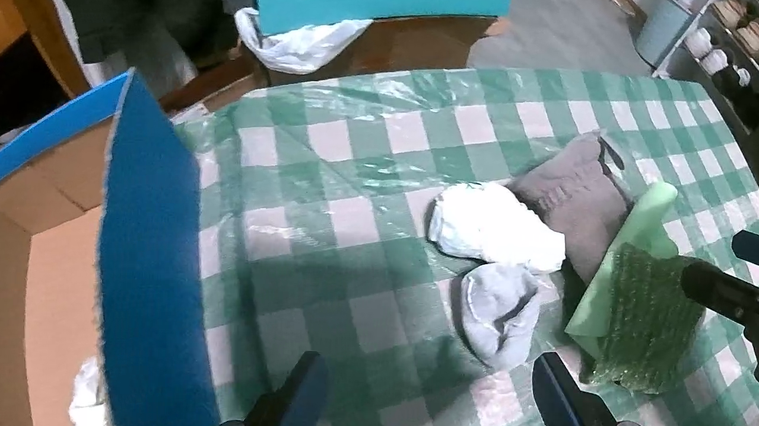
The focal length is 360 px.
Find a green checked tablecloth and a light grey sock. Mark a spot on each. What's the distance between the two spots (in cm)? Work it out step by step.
Green checked tablecloth: pixel (336, 229), depth ≈ 23.2 cm
Light grey sock: pixel (499, 312), depth ≈ 20.4 cm
Gap across the image ≈ 11.3 cm
Depth gap = 23.2 - 20.4 = 2.8 cm
Distance = √(gap across the image² + depth gap²) = √(11.3² + 2.8²) = 11.6 cm
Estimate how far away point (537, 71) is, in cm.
29.8
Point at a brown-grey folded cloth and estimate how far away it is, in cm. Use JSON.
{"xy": [579, 194], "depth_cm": 22.8}
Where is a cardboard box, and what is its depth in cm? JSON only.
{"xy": [152, 241], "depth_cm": 14.3}
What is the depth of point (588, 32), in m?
0.996
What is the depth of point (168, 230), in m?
0.165
